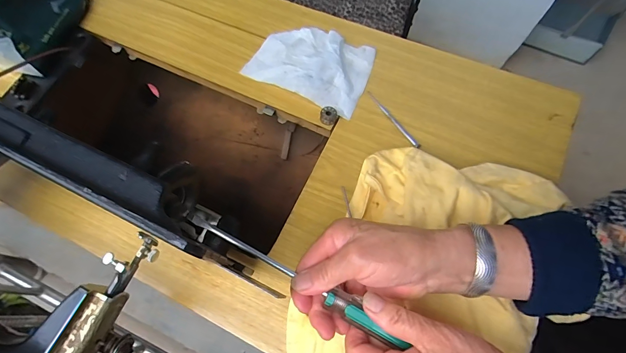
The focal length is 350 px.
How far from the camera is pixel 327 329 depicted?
274mm

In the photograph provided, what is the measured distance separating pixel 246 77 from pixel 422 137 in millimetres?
239

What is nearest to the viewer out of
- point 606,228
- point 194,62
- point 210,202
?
point 606,228

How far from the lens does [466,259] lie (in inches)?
10.85

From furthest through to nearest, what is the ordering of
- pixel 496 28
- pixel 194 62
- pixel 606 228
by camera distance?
1. pixel 496 28
2. pixel 194 62
3. pixel 606 228

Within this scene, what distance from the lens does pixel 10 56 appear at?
0.425 meters

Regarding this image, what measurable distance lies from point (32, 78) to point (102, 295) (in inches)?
14.54

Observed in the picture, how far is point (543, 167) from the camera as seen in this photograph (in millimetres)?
414

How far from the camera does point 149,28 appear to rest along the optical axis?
50.2cm

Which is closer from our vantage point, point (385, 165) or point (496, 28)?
point (385, 165)

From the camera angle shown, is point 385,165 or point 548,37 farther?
point 548,37

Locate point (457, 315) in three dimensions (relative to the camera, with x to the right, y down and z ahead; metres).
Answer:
(0.134, 0.130, 0.331)

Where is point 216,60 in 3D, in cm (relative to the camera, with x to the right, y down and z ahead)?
(-13.5, -16.1, 48.1)

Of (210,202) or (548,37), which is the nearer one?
(210,202)

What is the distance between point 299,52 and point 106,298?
364 millimetres

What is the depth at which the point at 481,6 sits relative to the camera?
1.207 m

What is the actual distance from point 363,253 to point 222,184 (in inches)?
16.48

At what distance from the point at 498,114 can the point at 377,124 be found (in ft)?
0.479

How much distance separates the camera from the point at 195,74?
1.553ft

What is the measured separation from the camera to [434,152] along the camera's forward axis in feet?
1.391

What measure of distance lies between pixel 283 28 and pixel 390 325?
0.416m

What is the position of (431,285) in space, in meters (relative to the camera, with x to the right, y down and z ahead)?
(0.094, 0.087, 0.283)

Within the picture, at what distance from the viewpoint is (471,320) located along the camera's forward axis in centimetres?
33.0
